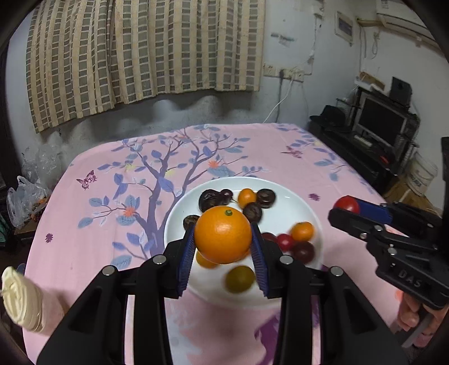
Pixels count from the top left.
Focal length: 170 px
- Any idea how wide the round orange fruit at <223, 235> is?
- Close to 3.5 cm.
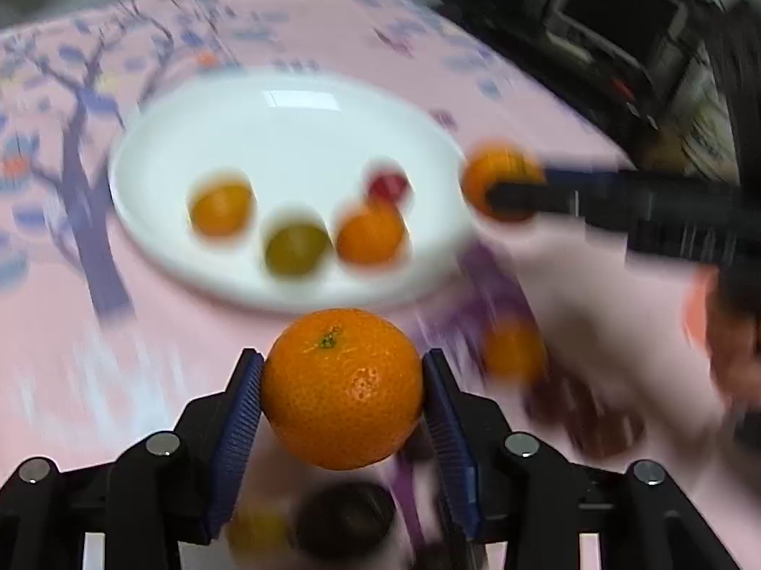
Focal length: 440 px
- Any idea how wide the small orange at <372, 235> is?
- Close to 3.9 cm.
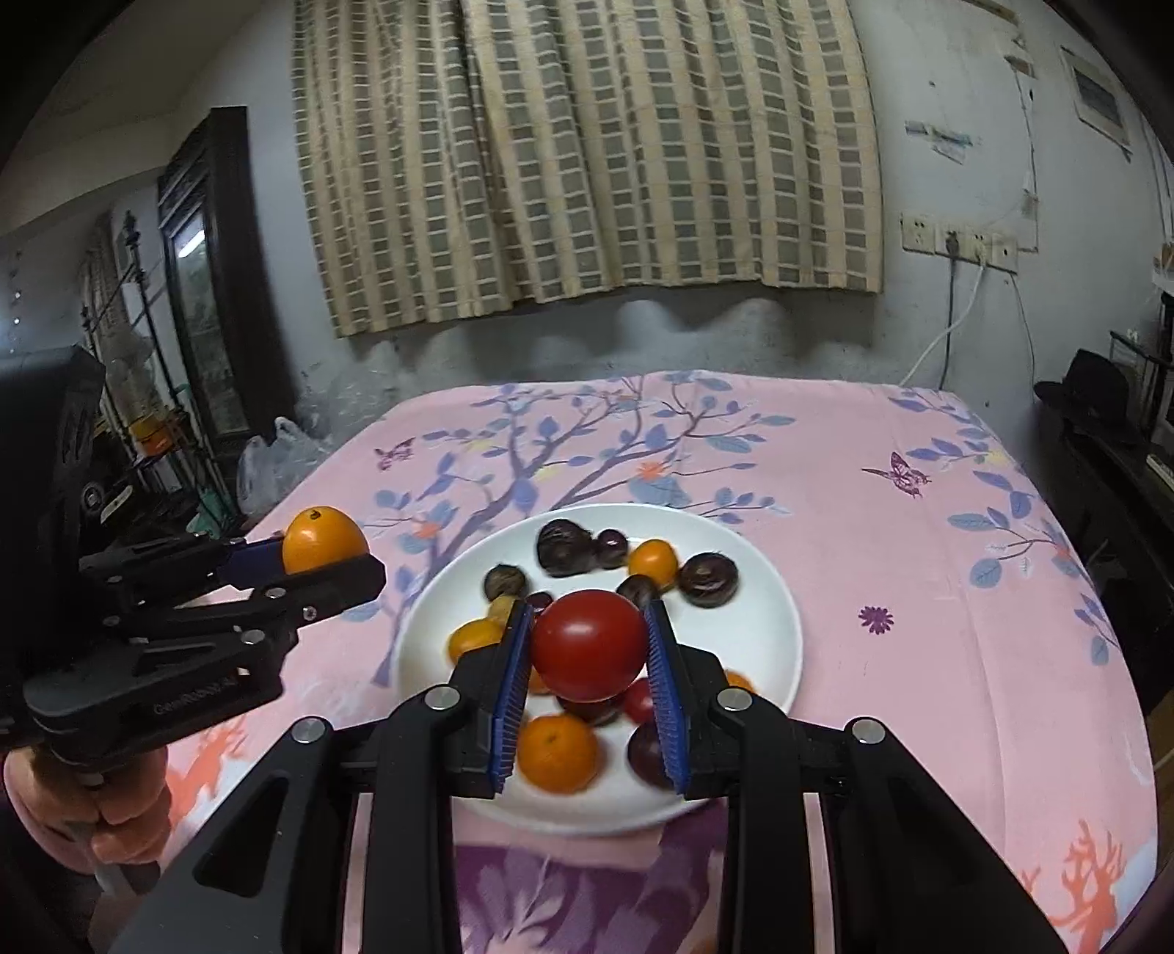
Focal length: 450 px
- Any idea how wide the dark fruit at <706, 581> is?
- Close to 4.2 cm.
